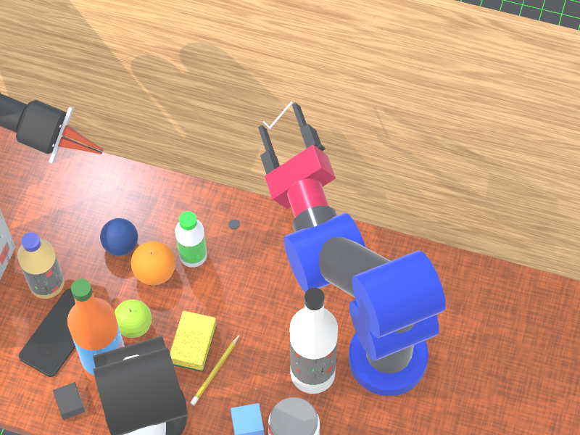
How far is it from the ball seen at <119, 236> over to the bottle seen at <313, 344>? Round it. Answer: 0.4 m
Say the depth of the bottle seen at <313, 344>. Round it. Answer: 2.1 m
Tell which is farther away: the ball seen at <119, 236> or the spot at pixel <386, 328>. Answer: the ball seen at <119, 236>
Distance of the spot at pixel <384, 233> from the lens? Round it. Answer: 2.4 m
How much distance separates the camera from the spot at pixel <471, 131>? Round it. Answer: 2.5 m
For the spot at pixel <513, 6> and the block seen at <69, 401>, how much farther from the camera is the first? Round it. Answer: 1.4 m
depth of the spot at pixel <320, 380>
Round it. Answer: 2.2 m
